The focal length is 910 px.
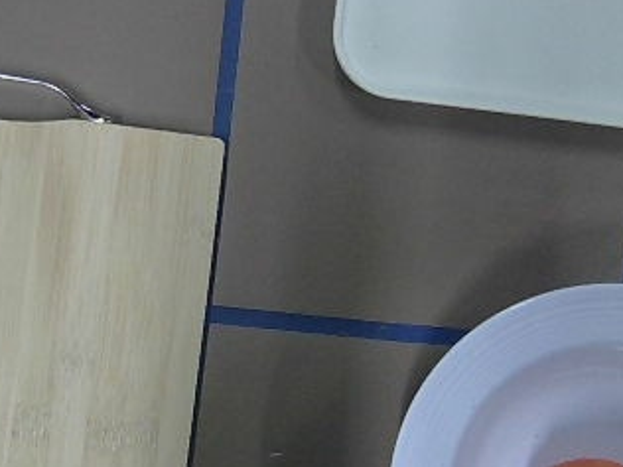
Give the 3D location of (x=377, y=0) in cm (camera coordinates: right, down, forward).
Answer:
(3.5, -12.6, 50.6)

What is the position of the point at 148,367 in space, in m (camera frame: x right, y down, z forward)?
(-0.087, 0.072, 0.483)

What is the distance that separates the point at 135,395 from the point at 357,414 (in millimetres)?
126

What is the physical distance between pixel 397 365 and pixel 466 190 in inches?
4.17

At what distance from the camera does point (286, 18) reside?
1.648 feet

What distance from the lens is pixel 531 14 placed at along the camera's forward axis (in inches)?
20.56

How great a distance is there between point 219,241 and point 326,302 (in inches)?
2.70

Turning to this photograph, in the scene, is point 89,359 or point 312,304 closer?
point 89,359

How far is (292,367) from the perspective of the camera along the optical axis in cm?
50.8

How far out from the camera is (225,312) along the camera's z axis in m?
0.500

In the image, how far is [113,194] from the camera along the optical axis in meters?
0.478

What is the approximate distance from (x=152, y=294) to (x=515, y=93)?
0.229 metres

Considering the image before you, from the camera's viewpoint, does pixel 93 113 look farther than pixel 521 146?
No

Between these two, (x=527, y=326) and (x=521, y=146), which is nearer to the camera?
(x=527, y=326)

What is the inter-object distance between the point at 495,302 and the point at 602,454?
0.324 feet

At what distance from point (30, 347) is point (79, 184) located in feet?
0.297

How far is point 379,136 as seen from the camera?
0.513 meters

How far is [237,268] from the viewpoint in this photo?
50.1 cm

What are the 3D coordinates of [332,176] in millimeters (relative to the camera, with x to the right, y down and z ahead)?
(11, -31, 509)

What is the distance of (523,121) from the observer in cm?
52.7

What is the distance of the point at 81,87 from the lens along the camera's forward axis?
48.4cm
